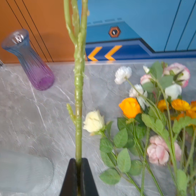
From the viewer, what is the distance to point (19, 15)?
46.0cm

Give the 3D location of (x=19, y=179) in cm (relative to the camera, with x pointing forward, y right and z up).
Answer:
(23.0, -16.3, -15.9)

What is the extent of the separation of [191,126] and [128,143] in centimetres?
14.7

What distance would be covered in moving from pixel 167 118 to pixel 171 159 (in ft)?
0.30

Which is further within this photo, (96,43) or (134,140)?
(96,43)

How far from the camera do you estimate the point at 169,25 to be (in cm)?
44.4

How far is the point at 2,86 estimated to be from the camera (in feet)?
1.89

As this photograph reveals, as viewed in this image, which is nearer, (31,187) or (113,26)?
(31,187)

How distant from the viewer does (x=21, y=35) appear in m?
0.38

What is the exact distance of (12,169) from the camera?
0.21 meters

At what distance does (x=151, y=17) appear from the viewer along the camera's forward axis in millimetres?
429

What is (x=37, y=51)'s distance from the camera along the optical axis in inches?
23.83

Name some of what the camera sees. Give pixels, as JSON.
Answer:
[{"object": "stem", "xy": [78, 103]}]

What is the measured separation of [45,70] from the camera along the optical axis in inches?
18.60

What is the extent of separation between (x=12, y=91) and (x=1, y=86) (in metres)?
0.11

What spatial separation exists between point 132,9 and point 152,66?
0.20 meters

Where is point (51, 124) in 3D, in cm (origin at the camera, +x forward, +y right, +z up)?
(42.8, -17.7, -9.2)

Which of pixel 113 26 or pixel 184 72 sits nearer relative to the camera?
pixel 184 72
